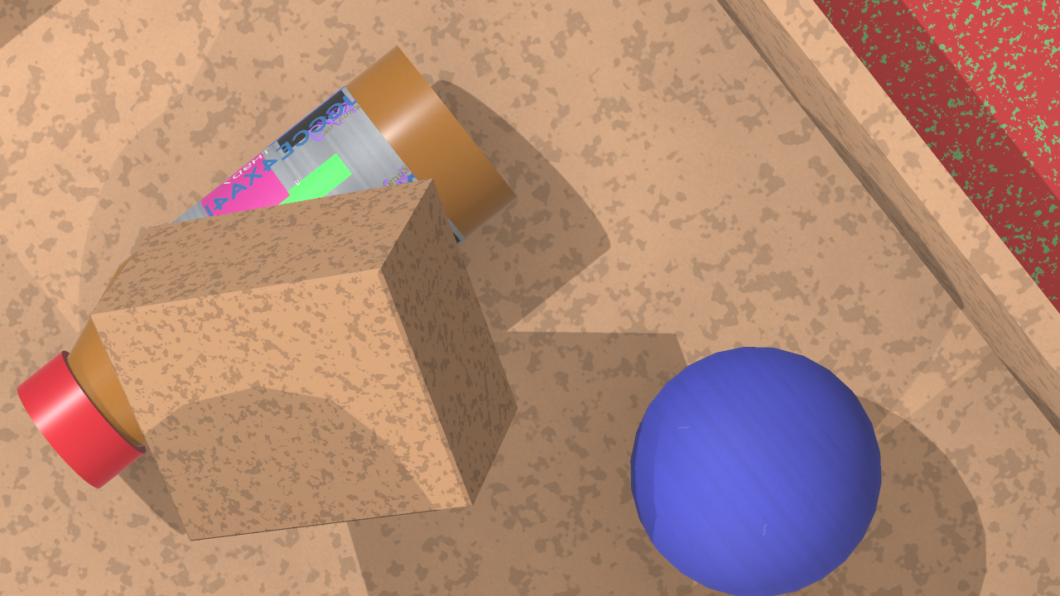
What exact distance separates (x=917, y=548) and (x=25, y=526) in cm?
21.2

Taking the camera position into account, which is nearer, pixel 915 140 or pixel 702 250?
pixel 915 140

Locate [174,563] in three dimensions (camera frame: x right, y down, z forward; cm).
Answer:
(-8.4, 6.3, 65.6)

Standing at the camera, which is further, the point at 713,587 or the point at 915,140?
the point at 713,587

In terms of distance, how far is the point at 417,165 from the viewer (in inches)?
23.98

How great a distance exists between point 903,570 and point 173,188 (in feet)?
0.641

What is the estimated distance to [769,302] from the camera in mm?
654

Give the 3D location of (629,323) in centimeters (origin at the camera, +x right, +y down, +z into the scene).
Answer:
(2.4, 0.6, 65.4)

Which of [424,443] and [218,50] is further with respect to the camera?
[218,50]

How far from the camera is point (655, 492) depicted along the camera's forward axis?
2.005 ft

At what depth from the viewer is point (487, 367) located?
587 millimetres

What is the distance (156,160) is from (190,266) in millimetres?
85

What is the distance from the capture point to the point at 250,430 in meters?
0.573

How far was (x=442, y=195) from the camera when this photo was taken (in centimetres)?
61.2

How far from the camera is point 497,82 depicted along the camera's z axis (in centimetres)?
65.3

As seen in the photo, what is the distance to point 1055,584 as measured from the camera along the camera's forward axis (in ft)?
2.151

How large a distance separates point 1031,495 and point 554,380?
0.116 m

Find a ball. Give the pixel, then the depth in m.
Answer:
(755, 472), 0.599 m
